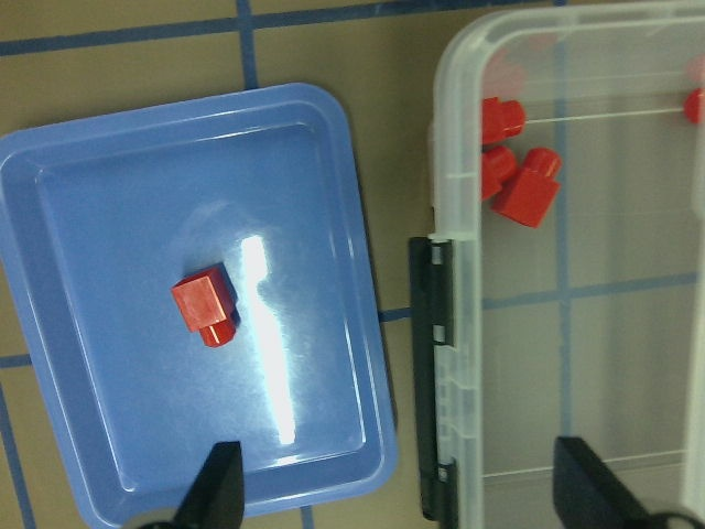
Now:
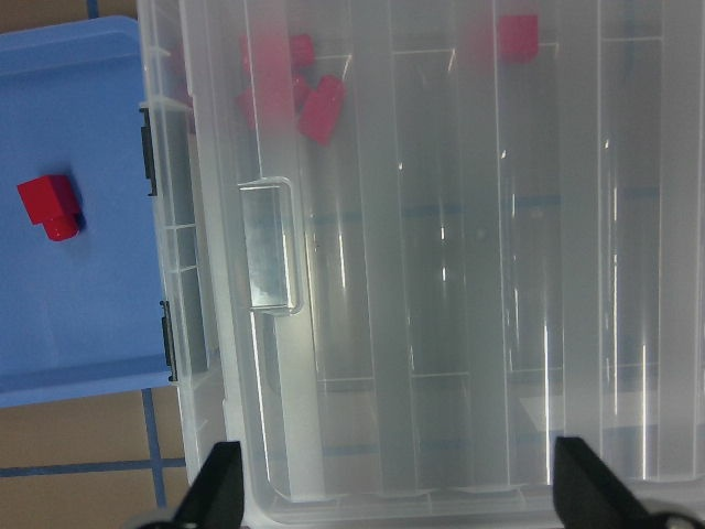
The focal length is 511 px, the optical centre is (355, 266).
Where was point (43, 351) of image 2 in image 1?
[188, 467]
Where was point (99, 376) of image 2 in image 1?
[264, 496]
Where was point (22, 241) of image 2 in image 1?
[163, 345]
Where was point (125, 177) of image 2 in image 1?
[288, 267]
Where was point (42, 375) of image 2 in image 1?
hidden
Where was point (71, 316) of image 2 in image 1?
[222, 427]
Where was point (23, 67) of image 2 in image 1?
[166, 141]
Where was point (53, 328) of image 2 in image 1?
[200, 442]
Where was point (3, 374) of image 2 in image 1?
[140, 496]
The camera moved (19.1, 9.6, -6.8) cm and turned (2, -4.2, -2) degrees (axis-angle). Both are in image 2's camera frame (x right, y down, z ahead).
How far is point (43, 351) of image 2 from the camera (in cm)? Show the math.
Same point in image 1: (188, 467)
Lens distortion: small
Corrected for the turn = (188, 467) rotated by (-2, 4.2, 2) degrees = (219, 478)
Disparity in x = 219 − 43 = 176 px
Pixels from centre = 219 − 355 = -136 px
Depth = (focal length × move right − pixels from centre × move ahead) ÷ disparity = (511 × 19.1 − (-136) × (-6.8)) ÷ 176 = (9760.1 − 924.8) ÷ 176 = 8835.3 ÷ 176 = 50.2 cm
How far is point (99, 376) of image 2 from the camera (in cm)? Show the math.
Same point in image 1: (264, 496)
Lens distortion: small
Corrected for the turn = (264, 496) rotated by (-2, 4.2, 2) degrees = (293, 512)
Disparity in x = 293 − 99 = 194 px
Pixels from centre = 293 − 355 = -62 px
Depth = (focal length × move right − pixels from centre × move ahead) ÷ disparity = (511 × 19.1 − (-62) × (-6.8)) ÷ 194 = (9760.1 − 421.6) ÷ 194 = 9338.5 ÷ 194 = 48.1 cm
